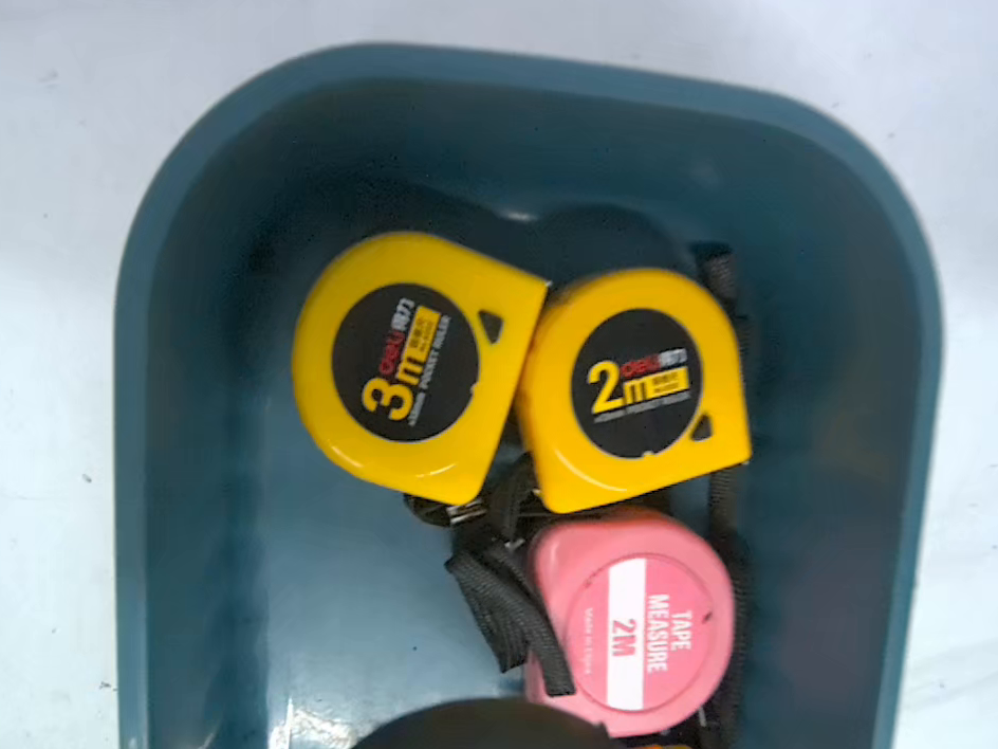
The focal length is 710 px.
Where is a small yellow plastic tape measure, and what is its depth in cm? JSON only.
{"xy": [416, 318], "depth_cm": 16.0}
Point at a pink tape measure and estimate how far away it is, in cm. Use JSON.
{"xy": [627, 574], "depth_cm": 18.2}
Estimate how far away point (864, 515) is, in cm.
16.7
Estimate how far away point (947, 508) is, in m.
0.228
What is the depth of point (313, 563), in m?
0.193
